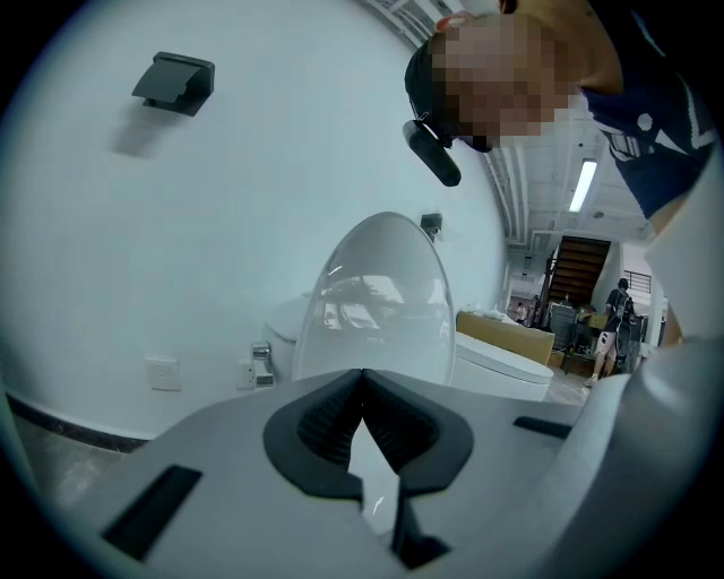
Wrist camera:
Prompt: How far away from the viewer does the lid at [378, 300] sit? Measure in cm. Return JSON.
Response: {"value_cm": 26.9}

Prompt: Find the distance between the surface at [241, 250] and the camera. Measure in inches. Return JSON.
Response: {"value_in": 15.6}

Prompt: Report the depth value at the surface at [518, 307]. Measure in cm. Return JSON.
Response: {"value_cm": 436.0}

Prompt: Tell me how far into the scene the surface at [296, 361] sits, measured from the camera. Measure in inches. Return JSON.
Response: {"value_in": 6.8}

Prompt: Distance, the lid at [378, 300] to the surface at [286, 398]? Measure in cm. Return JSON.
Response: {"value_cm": 21.1}

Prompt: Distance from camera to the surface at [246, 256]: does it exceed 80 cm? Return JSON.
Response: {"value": false}

